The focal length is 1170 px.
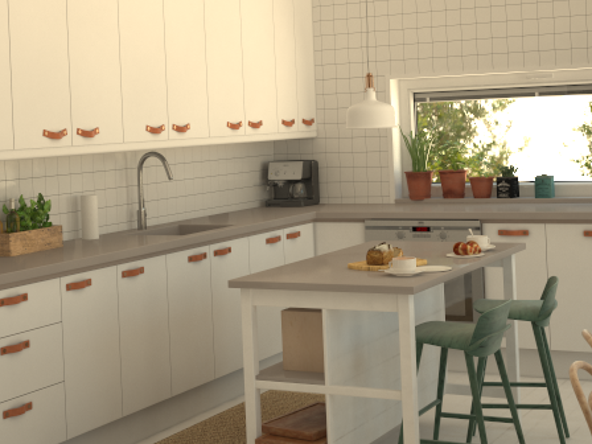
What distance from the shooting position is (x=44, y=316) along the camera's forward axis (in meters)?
4.93

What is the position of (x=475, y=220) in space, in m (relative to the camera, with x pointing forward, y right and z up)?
(6.82, 1.04, 0.01)

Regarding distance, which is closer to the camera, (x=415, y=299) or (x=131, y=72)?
(x=415, y=299)

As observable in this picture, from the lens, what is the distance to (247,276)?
4.79 m

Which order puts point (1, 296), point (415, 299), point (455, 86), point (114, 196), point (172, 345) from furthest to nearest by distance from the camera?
point (455, 86), point (114, 196), point (172, 345), point (415, 299), point (1, 296)

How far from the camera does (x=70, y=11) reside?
5394 mm

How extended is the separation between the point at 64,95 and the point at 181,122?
987mm

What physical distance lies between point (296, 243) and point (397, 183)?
935 mm

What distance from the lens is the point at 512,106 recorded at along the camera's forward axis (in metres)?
7.24

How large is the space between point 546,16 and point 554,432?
8.54ft

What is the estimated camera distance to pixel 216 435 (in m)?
5.68

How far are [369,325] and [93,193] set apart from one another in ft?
6.19

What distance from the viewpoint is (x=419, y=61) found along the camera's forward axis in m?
7.30

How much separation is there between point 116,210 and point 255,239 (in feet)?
2.57

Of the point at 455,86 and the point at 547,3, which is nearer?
the point at 547,3

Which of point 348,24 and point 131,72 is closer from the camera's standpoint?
point 131,72

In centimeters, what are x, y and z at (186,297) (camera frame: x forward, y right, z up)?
(589, -54, -38)

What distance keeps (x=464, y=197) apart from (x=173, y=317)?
7.73ft

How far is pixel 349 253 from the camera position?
17.9 ft

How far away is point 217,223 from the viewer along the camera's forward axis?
6508 mm

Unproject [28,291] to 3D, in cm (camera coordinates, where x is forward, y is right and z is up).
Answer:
(484, -110, -28)

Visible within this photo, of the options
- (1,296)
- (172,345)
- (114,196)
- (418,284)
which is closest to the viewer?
(418,284)

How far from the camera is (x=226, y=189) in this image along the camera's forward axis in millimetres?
7300
